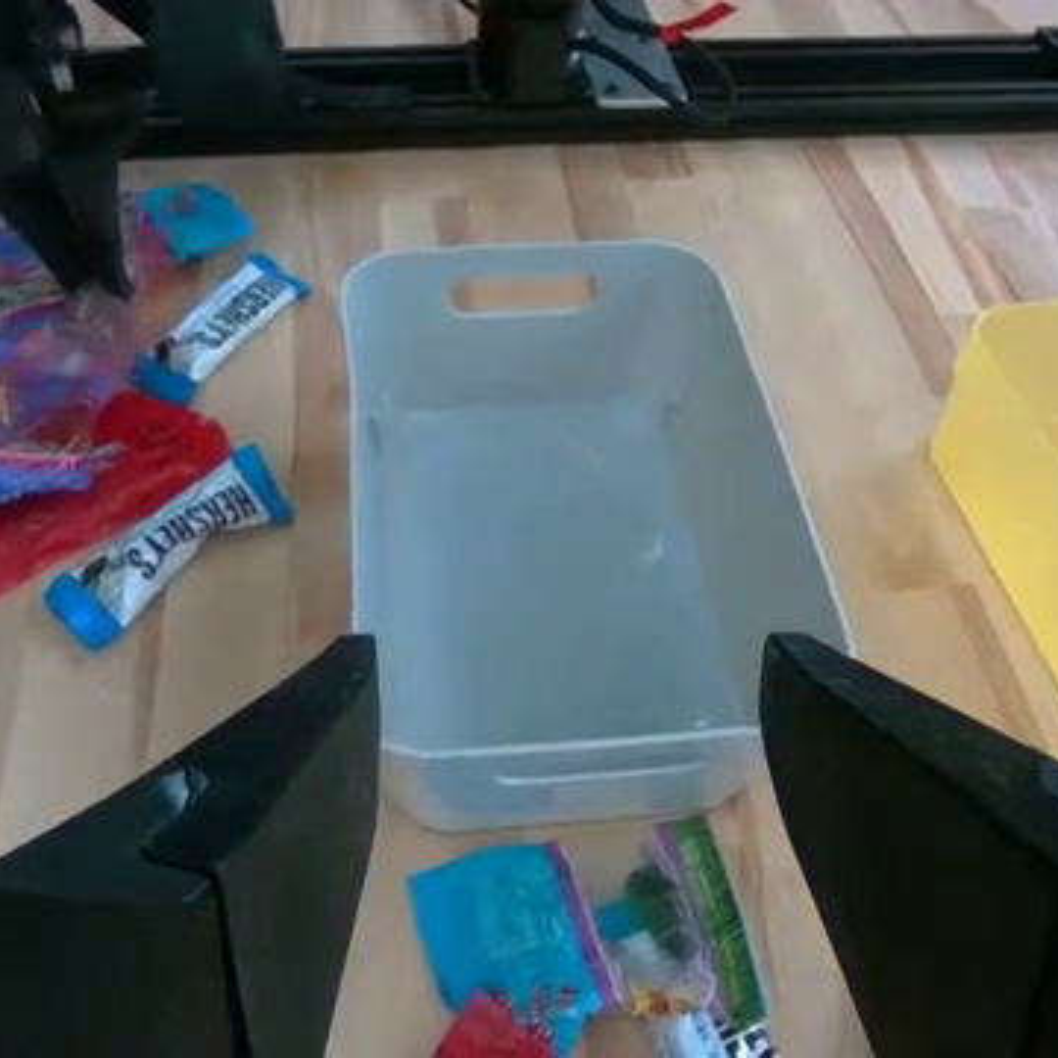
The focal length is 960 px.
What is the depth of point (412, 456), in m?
0.390
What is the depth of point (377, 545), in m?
0.356
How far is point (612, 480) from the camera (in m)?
0.387
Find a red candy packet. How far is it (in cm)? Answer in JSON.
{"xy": [19, 539], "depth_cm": 35.5}
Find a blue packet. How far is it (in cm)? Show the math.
Position in the image: (501, 909)
Edges: (440, 985), (593, 924)
Apparent span = √((593 - 440)² + (985 - 924)²) = 165 px
Actual span ≈ 4.7 cm
Distance from the camera = focal length × actual span / apparent span = 960 × 4.7 / 165 = 27.3 cm
